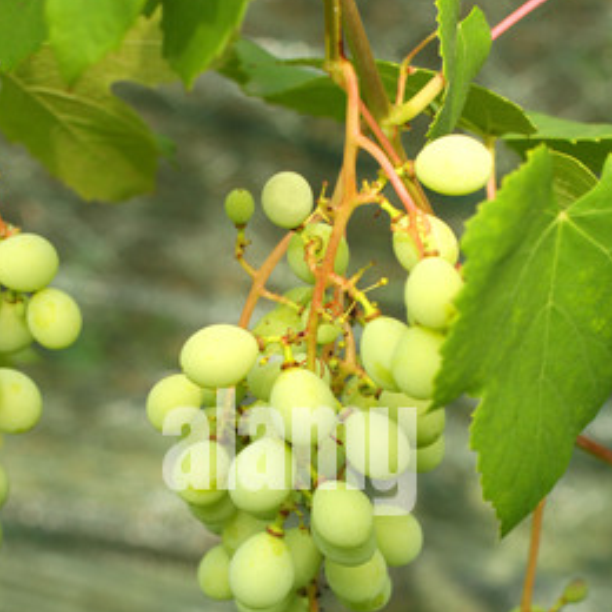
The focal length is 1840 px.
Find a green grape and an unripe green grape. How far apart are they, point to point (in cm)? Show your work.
Green grape: at (302, 408), depth ≈ 40.6 cm
Unripe green grape: at (455, 165), depth ≈ 41.0 cm
Gap in the image plane ≈ 6.4 cm
Depth gap = 41.0 − 40.6 = 0.4 cm
Total distance = √(gap in the image plane² + depth gap²) = √(6.4² + 0.4²) = 6.4 cm
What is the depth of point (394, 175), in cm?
40.7
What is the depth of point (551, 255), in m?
0.418
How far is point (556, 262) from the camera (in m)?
0.420
